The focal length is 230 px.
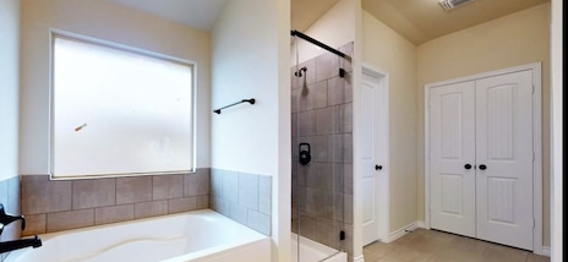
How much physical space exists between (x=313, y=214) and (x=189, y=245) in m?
1.25

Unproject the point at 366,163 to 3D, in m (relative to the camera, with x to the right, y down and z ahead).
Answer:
(0.86, 0.36, 2.64)

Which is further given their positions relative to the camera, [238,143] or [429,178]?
[429,178]

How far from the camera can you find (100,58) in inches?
67.7

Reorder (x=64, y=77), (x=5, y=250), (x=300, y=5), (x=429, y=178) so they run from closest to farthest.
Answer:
1. (x=5, y=250)
2. (x=64, y=77)
3. (x=300, y=5)
4. (x=429, y=178)

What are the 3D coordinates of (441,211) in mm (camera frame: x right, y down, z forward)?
(1887, 1004, 3087)

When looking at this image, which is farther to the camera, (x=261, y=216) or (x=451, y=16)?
(x=451, y=16)

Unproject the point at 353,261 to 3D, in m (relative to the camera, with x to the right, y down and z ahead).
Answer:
(0.59, 1.15, 2.06)

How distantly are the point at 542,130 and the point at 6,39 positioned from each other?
14.0 feet

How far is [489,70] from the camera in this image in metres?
2.90

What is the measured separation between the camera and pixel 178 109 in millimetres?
2084

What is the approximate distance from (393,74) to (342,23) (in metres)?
0.99

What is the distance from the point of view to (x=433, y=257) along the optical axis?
7.55ft

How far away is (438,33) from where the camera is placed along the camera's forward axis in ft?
10.4

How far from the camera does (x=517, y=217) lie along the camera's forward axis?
2664mm

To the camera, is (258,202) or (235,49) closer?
(258,202)

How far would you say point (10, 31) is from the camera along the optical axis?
1.19m

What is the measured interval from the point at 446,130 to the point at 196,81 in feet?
9.73

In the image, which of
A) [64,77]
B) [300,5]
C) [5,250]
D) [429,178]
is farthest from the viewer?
[429,178]

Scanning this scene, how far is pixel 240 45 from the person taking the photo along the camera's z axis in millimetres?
1866

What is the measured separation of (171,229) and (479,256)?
9.33ft

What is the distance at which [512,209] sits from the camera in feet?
8.85

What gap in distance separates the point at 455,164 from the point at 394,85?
1.19m
